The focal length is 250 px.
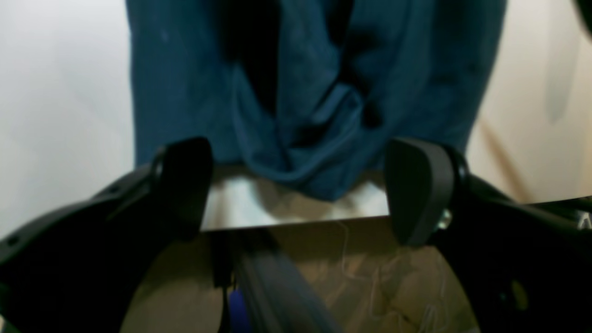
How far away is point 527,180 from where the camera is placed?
258 millimetres

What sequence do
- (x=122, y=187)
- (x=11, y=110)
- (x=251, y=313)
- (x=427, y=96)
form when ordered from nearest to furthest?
(x=122, y=187), (x=11, y=110), (x=427, y=96), (x=251, y=313)

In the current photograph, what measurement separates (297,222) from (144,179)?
0.121 meters

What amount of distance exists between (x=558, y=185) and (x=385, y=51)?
283 mm

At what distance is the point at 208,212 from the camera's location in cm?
15.6

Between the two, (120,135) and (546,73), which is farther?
(546,73)

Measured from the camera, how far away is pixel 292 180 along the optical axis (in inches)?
5.70

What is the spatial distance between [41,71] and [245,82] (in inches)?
3.75

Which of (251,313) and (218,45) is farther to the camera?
(251,313)

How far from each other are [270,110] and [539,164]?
0.293 meters

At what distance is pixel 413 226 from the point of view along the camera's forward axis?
0.243 feet

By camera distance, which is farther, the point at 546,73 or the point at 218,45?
the point at 546,73

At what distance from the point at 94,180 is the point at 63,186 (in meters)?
0.013

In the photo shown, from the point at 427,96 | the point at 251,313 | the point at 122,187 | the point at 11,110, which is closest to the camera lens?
the point at 122,187

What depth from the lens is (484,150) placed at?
232 mm

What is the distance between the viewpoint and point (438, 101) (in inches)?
6.78

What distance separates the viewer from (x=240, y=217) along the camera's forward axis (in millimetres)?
163

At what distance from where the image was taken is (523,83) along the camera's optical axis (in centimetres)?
24.1

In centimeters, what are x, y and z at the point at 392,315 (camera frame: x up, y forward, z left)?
(-80.9, 137.9, -50.4)

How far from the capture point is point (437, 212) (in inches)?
2.73

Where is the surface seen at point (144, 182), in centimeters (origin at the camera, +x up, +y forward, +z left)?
(-0.4, 6.8, 4.2)

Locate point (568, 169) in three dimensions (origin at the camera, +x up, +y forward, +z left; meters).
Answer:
(0.000, 0.281, -0.305)

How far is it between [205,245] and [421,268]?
3.933ft
